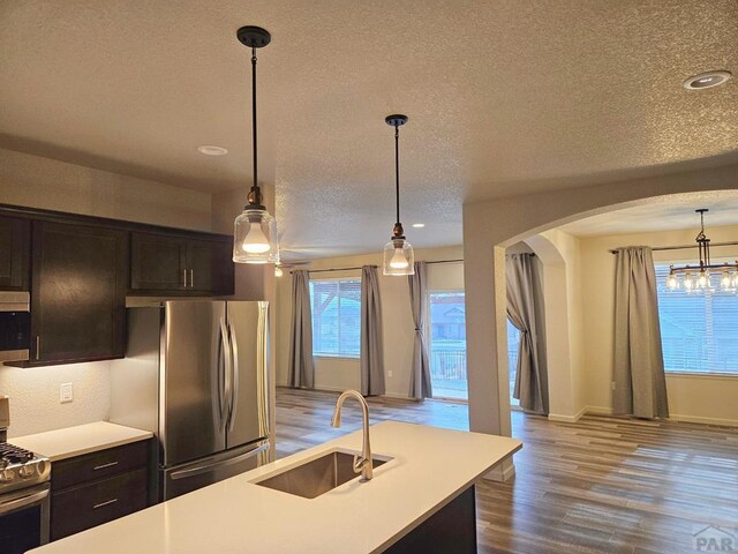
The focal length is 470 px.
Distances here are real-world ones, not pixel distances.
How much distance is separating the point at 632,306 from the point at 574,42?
19.0ft

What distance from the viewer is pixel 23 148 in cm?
279

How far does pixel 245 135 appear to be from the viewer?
2.63 metres

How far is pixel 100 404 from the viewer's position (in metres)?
3.28

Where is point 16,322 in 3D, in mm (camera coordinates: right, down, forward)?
(-1947, 252, 2600)

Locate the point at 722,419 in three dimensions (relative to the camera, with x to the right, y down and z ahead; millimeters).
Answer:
(4624, 1863, 6152)

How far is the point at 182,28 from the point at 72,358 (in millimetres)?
2148

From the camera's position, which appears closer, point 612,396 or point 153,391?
point 153,391

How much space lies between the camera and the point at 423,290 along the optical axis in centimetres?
807

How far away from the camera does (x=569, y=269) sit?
6648mm

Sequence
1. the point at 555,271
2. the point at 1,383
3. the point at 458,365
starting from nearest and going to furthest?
the point at 1,383
the point at 555,271
the point at 458,365

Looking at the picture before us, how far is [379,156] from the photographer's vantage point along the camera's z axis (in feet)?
10.0

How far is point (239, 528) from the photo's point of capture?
156cm

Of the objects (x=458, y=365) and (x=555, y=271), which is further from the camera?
(x=458, y=365)

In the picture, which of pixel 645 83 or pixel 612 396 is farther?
pixel 612 396

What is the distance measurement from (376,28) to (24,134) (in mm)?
2132

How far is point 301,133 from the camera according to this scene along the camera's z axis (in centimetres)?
262

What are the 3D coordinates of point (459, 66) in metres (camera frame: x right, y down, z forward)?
(0.36, -0.85, 1.90)

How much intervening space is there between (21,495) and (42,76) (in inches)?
75.9

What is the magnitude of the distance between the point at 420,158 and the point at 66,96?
1.97 meters

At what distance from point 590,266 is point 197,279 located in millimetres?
5817

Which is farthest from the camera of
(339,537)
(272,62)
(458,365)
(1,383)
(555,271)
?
(458,365)

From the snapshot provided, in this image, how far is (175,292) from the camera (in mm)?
3414
